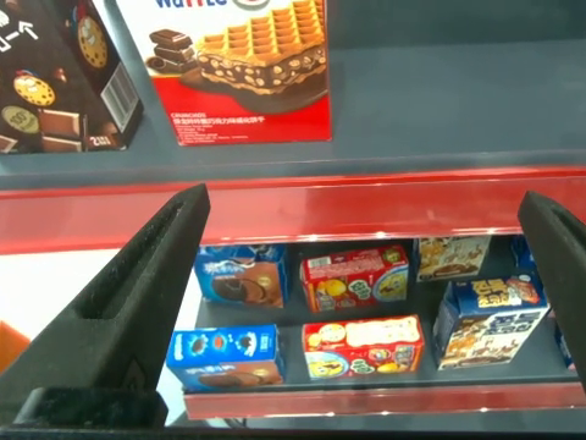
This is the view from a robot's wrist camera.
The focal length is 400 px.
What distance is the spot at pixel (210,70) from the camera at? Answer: around 205 mm
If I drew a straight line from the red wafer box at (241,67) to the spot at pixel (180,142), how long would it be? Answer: around 61 mm
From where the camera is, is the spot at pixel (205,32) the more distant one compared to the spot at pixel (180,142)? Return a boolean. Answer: false
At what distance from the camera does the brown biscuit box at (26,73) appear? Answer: around 214 mm
